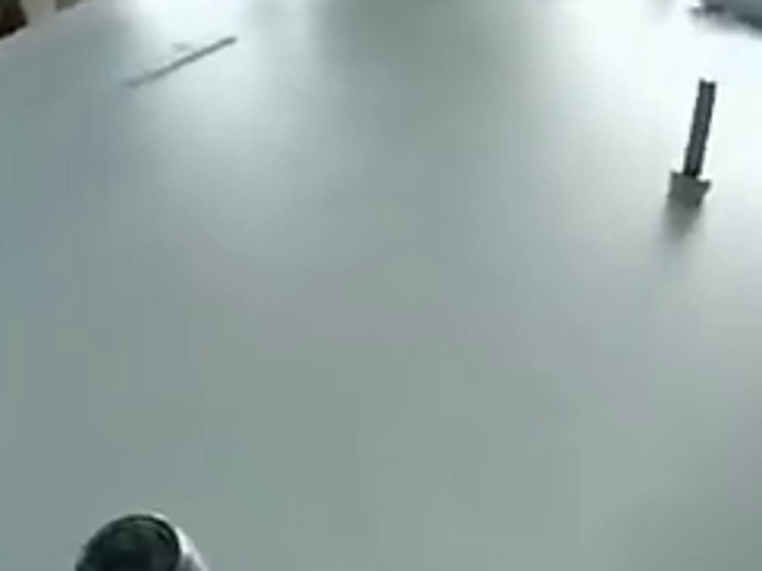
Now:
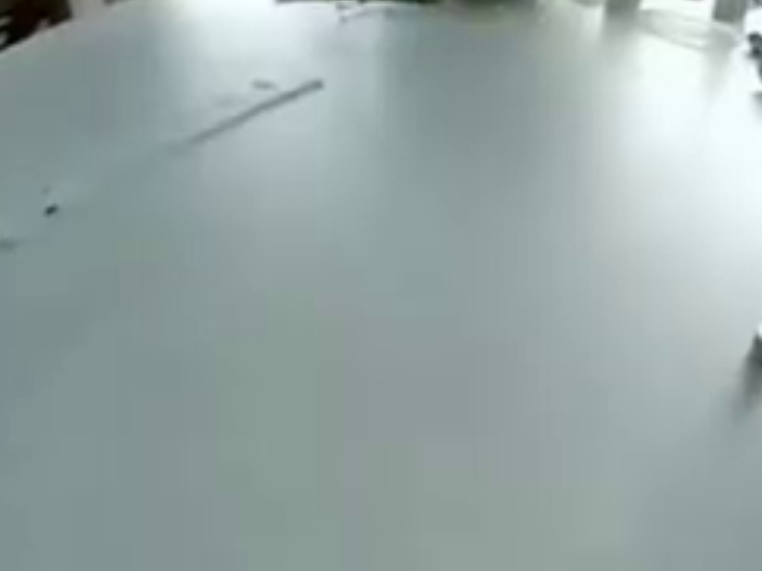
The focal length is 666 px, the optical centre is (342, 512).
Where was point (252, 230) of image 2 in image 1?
[157, 156]
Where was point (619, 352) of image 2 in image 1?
[526, 203]
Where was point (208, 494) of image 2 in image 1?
[84, 370]
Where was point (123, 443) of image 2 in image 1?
[13, 343]
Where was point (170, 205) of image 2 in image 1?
[85, 151]
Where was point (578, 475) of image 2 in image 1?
[478, 306]
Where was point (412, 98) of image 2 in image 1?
[328, 38]
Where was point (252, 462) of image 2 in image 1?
[130, 336]
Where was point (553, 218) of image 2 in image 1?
[461, 108]
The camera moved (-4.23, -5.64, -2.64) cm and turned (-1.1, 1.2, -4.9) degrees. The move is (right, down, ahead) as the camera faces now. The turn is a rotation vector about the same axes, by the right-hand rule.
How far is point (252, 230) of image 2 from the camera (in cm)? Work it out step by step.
In image 1: (157, 156)
Lens distortion: too large to triangulate
Depth: about 34.2 cm
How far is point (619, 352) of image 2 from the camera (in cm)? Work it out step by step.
In image 1: (526, 203)
Lens distortion: too large to triangulate
Depth: about 28.1 cm
